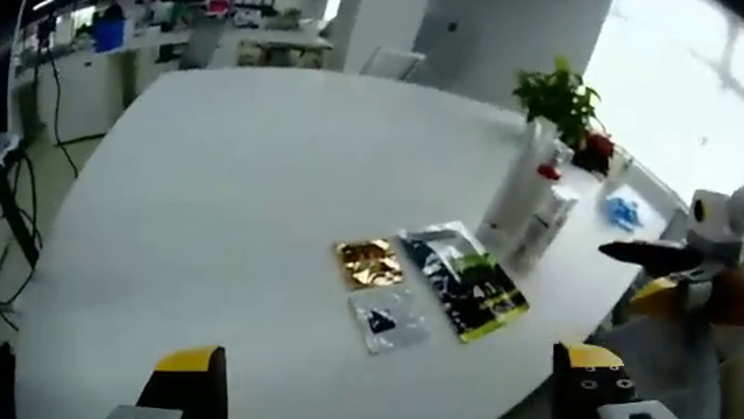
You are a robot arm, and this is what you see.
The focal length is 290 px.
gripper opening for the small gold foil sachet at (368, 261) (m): 0.06
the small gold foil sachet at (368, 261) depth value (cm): 31
